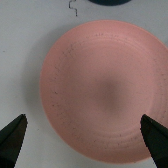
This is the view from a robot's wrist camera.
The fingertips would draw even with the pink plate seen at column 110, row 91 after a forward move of 12 centimetres.
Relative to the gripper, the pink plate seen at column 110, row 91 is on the right.
